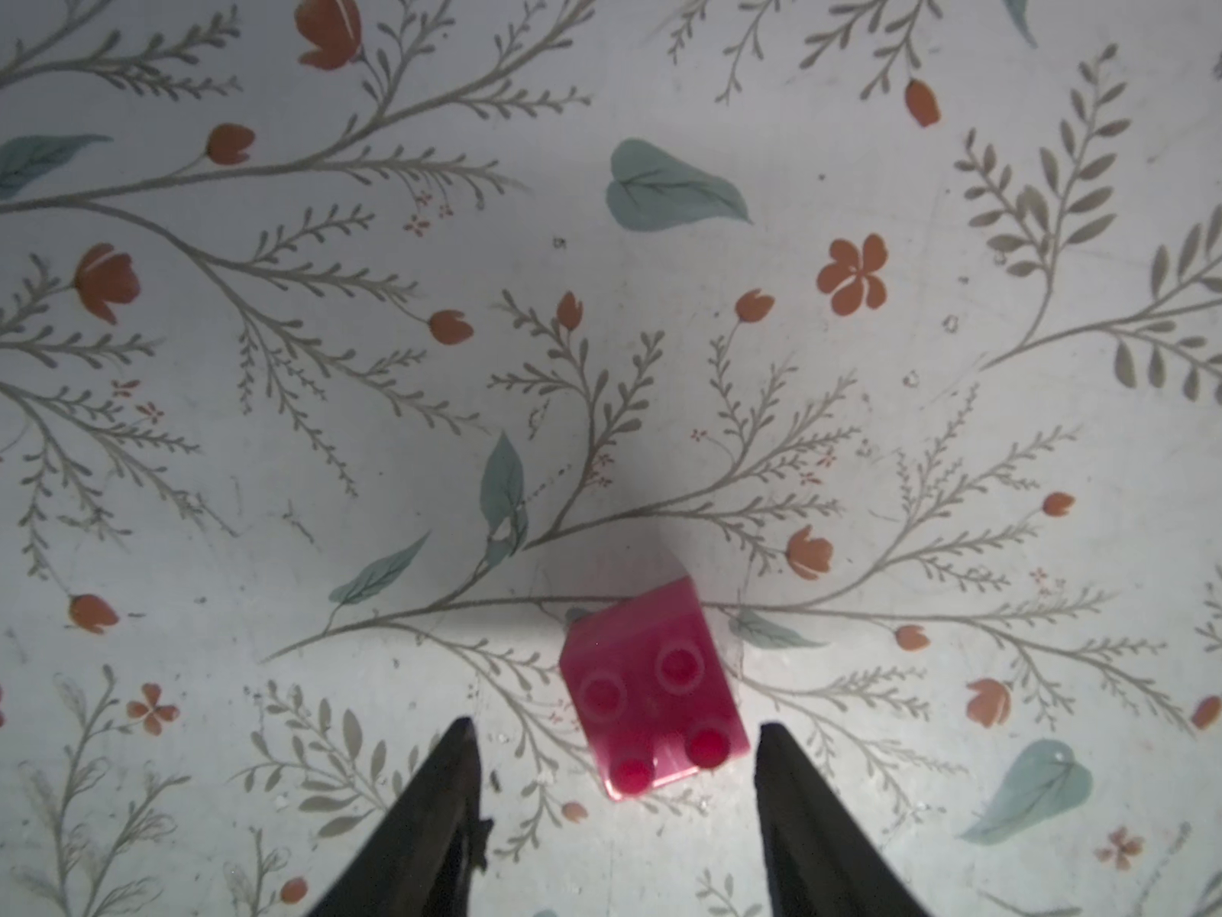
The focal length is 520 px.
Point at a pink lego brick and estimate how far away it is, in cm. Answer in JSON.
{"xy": [641, 663], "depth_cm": 10.2}
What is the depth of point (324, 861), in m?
0.130
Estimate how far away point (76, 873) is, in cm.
13.2
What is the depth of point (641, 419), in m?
0.120
